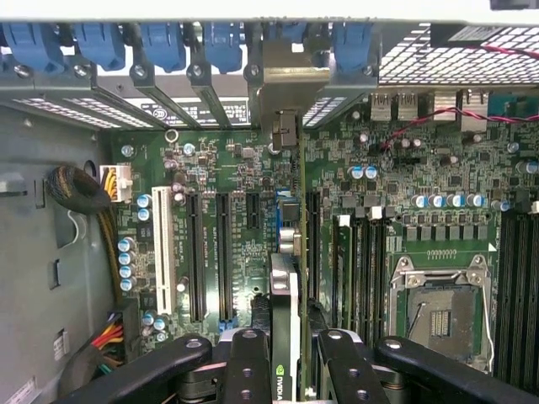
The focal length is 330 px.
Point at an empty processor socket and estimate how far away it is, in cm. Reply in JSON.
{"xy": [442, 316], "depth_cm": 24.3}
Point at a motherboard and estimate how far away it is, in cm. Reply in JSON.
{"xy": [421, 185], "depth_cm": 23.5}
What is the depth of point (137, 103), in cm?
15.1
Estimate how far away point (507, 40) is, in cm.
11.7
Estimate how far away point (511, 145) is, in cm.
23.3
